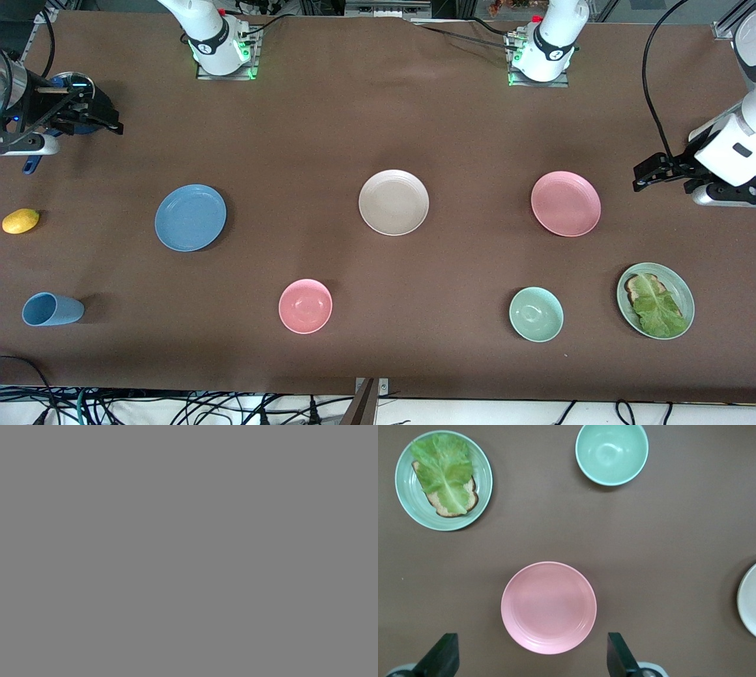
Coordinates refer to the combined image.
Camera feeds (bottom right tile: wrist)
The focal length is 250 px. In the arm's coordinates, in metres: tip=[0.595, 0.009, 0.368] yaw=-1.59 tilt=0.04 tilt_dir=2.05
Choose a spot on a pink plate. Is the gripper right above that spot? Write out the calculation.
Pink plate: pixel (549, 607)
Where the gripper would land: (551, 553)
Error right in the image ≈ -0.007 m
Error up in the image ≈ -0.118 m
Image right, in the arm's axes = (cos(yaw), sin(yaw)) = (cos(-1.59), sin(-1.59)) = (-0.019, -1.000)
Image up, in the arm's axes = (-sin(yaw), cos(yaw)) = (1.000, -0.019)
Move = error right · image right + error up · image up = -0.007 · (-0.019, -1.000) + (-0.118) · (1.000, -0.019) = (-0.118, 0.009) m
Target = tip + move = (0.595, 0.009) + (-0.118, 0.009) = (0.477, 0.018) m
Distance to move = √((-0.118)² + 0.009²) = 0.118 m
Lined up (within 0.02 m)? 0.118 ≥ 0.02, so no
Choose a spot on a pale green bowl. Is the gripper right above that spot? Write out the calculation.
Pale green bowl: pixel (611, 448)
Where the gripper would land: (551, 553)
Error right in the image ≈ 0.125 m
Error up in the image ≈ 0.212 m
Image right, in the arm's axes = (cos(yaw), sin(yaw)) = (cos(-1.59), sin(-1.59)) = (-0.019, -1.000)
Image up, in the arm's axes = (-sin(yaw), cos(yaw)) = (1.000, -0.019)
Move = error right · image right + error up · image up = 0.125 · (-0.019, -1.000) + 0.212 · (1.000, -0.019) = (0.210, -0.129) m
Target = tip + move = (0.595, 0.009) + (0.210, -0.129) = (0.805, -0.120) m
Distance to move = √(0.210² + (-0.129)²) = 0.246 m
Lined up (within 0.02 m)? 0.246 ≥ 0.02, so no
